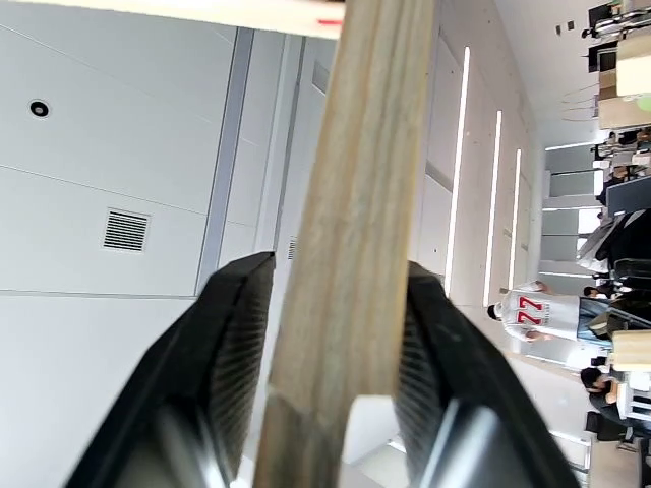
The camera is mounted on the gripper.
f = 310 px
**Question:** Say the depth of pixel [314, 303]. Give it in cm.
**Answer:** 6.7 centimetres

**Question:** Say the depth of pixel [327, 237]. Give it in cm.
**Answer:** 7.0 centimetres

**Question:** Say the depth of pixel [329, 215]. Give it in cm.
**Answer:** 7.1 centimetres

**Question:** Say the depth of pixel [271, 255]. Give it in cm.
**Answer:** 9.6 centimetres

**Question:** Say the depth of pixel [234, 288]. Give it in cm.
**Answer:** 6.9 centimetres

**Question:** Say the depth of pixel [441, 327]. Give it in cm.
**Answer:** 6.0 centimetres

